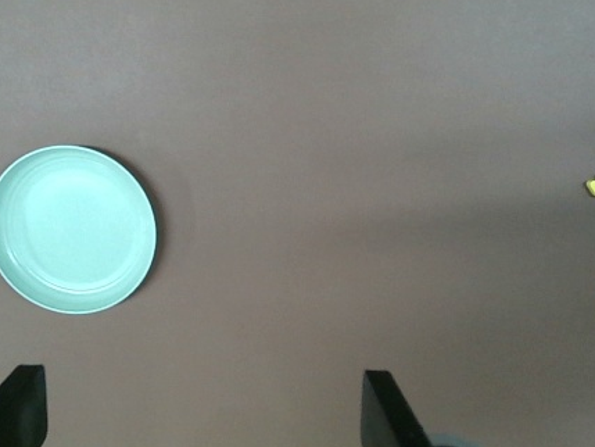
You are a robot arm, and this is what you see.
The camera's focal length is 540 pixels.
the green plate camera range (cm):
63.7
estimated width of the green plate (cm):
20.1
